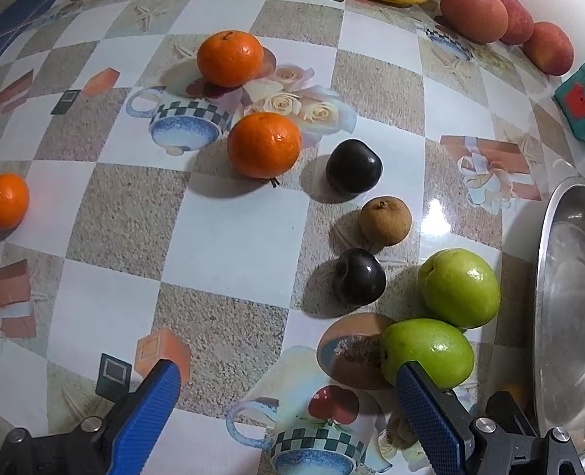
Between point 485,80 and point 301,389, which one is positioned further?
point 485,80

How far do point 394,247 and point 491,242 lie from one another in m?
0.07

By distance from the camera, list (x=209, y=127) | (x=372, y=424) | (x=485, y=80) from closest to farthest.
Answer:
(x=372, y=424), (x=209, y=127), (x=485, y=80)

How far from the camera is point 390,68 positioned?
0.616 feet

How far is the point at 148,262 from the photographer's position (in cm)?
14.1

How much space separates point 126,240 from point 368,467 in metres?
0.18

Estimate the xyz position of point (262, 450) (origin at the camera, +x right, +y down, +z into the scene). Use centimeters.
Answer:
(-1.5, 10.5, 12.0)

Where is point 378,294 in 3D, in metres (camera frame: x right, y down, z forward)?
(0.040, 0.026, 0.134)

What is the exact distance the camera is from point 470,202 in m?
0.17

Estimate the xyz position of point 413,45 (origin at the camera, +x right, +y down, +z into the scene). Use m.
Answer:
(0.101, -0.166, 0.200)

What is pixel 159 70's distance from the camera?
0.17 metres

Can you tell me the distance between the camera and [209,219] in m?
0.15

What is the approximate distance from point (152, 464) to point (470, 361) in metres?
0.17

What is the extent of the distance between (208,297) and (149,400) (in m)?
0.07

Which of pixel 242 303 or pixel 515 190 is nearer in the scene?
pixel 242 303

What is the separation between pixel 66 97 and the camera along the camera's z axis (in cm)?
16.3

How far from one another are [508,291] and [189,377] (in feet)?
0.66

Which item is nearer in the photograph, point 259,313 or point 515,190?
point 259,313

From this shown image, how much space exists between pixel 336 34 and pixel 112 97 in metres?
0.17

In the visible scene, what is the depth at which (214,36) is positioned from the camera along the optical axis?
0.476ft

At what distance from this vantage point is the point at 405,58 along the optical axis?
193 millimetres

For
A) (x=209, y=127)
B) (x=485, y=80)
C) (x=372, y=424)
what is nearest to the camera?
(x=372, y=424)

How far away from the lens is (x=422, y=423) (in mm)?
80
